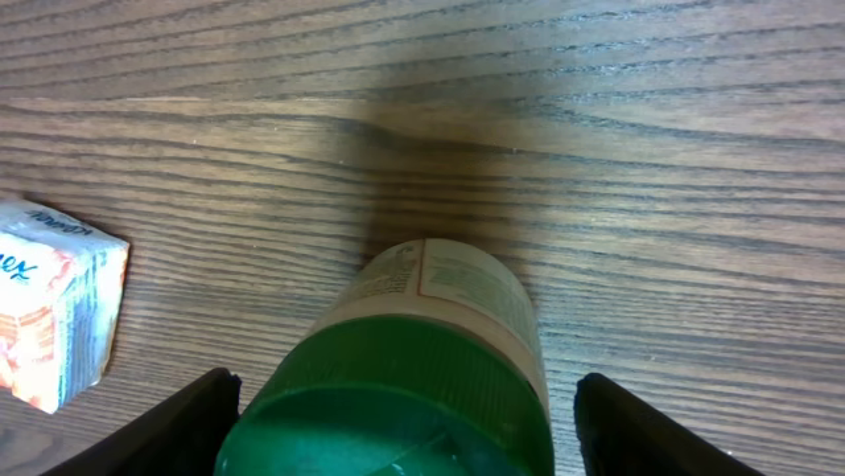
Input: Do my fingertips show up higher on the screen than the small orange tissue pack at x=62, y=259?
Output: no
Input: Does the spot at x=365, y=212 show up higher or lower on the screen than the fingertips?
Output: higher
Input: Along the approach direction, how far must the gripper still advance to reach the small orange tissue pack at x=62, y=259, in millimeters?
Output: ~61 mm
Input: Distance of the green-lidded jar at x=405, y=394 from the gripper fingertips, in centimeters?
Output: ~3.0 cm
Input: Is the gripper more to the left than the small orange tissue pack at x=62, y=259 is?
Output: no
